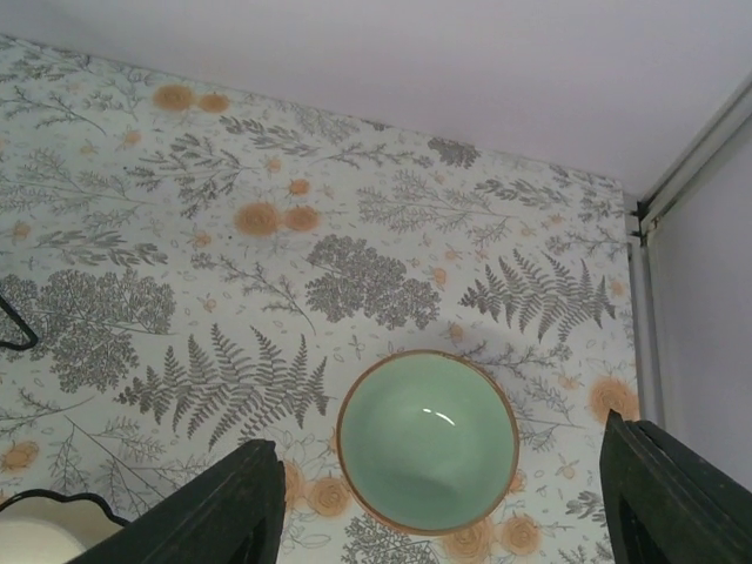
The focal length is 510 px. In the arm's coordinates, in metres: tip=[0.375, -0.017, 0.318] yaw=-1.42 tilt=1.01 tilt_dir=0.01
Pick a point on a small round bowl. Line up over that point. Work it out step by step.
Small round bowl: at (425, 435)
Spot straight below the gripper: (350, 561)
Gap right in the picture ≈ 0.045 m
Gap up in the picture ≈ 0.081 m
Picture right, in the arm's axes = (cos(yaw), sin(yaw)) = (cos(-1.42), sin(-1.42)) = (0.150, -0.989)
Picture up, in the arm's axes = (-sin(yaw), cos(yaw)) = (0.989, 0.150)
Move = gap right × picture right + gap up × picture up = 0.045 × (0.150, -0.989) + 0.081 × (0.989, 0.150) = (0.087, -0.032) m
Target = tip + move = (0.375, -0.017) + (0.087, -0.032) = (0.462, -0.049) m
Distance to move = √(0.087² + (-0.032)²) = 0.093 m
Already lined up (within 0.02 m)? 0.093 ≥ 0.02, so no
